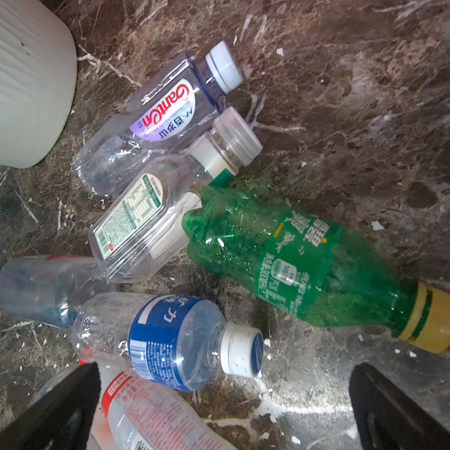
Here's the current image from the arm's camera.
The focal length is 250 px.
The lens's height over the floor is 0.20 metres.
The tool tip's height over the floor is 0.12 metres.
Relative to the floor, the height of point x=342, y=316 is 0.05 metres.
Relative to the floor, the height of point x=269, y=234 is 0.06 metres.
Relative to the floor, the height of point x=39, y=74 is 0.05 metres.
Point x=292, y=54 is 0.00 metres above the floor.
